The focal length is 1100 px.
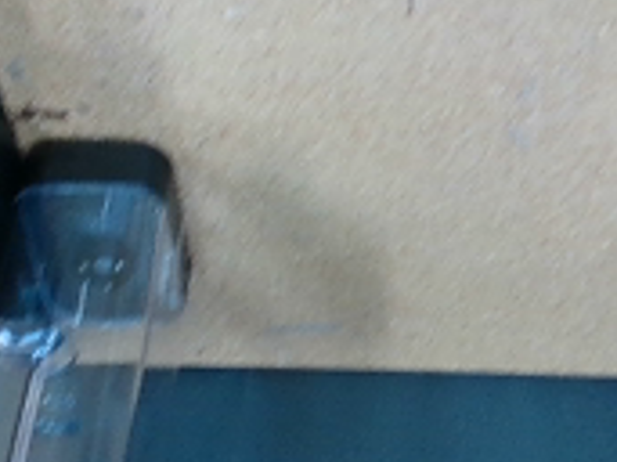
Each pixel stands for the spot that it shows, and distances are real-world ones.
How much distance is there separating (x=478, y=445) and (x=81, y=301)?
0.866ft

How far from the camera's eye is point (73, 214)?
556 mm

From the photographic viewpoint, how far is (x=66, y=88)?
0.536m

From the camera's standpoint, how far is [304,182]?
0.575m

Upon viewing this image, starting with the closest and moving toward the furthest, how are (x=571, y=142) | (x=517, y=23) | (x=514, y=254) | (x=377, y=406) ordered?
(x=517, y=23), (x=571, y=142), (x=514, y=254), (x=377, y=406)

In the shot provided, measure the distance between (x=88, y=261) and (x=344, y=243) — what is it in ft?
0.459

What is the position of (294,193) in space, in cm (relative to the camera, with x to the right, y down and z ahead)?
(-0.8, -2.0, 58.2)

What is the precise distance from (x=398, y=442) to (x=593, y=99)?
26.8cm

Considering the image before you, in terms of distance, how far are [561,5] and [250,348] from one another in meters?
0.319

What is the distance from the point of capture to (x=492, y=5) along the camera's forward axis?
0.477 m

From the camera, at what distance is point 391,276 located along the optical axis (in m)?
0.633

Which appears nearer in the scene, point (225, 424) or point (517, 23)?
point (517, 23)

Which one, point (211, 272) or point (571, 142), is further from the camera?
point (211, 272)

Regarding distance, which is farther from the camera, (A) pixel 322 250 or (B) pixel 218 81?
(A) pixel 322 250

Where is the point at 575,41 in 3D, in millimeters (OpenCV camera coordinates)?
(119, -84, 490)

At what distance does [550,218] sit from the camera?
583mm

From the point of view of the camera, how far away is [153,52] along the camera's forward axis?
0.513m

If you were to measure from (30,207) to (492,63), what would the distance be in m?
0.238

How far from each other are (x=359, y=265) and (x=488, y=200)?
0.090 m

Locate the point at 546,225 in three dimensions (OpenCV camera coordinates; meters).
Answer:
(0.127, -0.003, 0.588)

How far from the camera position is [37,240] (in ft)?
1.873

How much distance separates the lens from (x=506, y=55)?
499mm

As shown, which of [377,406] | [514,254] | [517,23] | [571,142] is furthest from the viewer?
[377,406]
